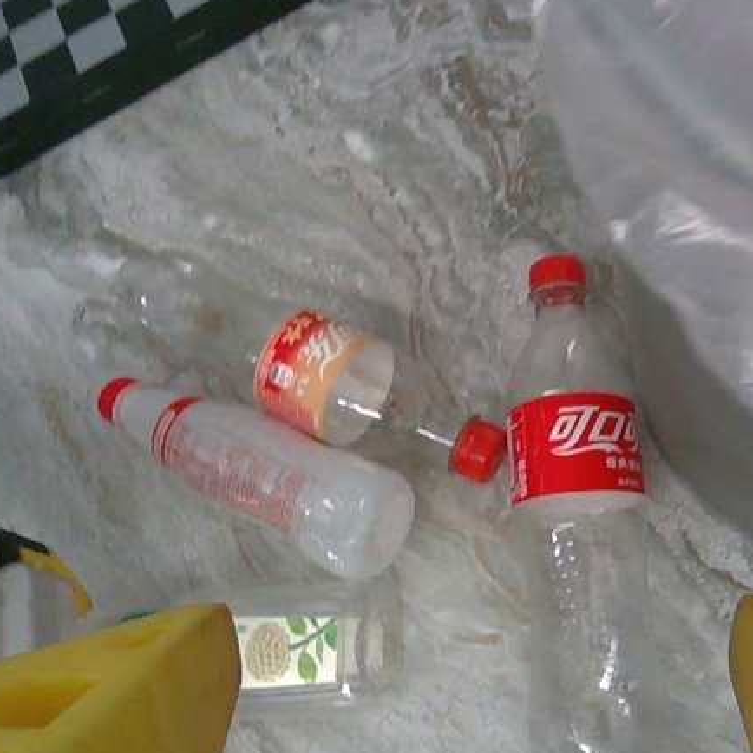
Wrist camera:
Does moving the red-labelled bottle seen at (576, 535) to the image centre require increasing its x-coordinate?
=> no
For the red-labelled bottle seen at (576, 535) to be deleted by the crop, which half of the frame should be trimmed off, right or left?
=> right
